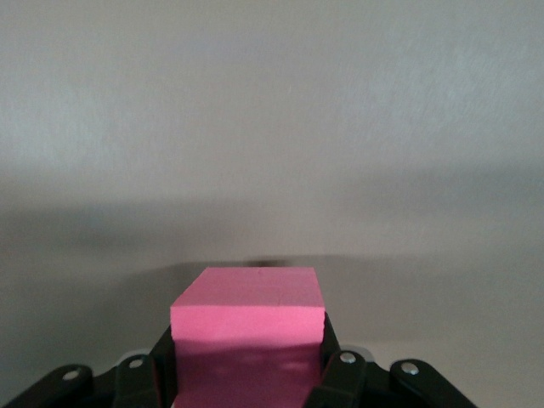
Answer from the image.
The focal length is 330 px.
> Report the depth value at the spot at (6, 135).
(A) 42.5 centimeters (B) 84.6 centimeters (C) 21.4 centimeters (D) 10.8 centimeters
(C)
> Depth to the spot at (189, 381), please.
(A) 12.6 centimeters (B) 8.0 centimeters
(A)
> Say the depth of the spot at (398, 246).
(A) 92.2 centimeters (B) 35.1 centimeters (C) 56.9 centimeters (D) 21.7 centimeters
(D)
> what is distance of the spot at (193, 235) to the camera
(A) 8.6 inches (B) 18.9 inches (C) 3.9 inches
(A)
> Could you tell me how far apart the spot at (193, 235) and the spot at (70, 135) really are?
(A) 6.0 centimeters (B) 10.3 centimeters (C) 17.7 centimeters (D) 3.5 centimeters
(B)
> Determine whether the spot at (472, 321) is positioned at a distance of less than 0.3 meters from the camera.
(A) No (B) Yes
(B)
